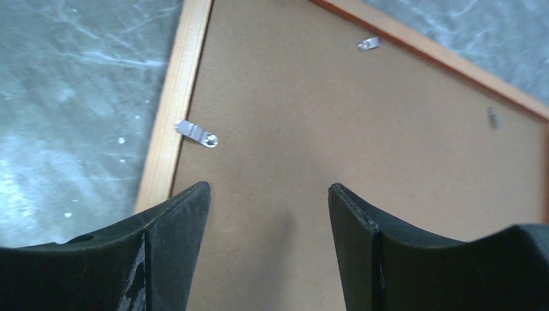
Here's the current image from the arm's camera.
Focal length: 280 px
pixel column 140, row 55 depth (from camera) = 15.8 cm.
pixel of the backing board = column 336, row 129
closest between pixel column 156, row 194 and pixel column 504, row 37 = Pixel column 156, row 194.
